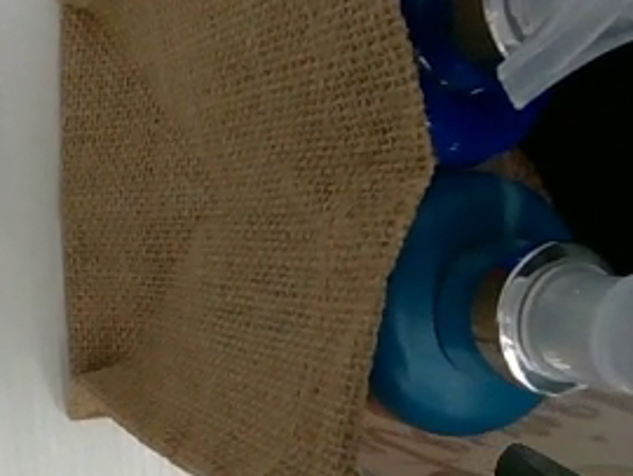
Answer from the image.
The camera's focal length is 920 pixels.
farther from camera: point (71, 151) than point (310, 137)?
yes
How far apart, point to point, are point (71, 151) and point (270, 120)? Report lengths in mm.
98 millimeters
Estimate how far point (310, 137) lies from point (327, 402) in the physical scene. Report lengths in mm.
56 millimeters
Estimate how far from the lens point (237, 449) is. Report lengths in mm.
191 millimeters
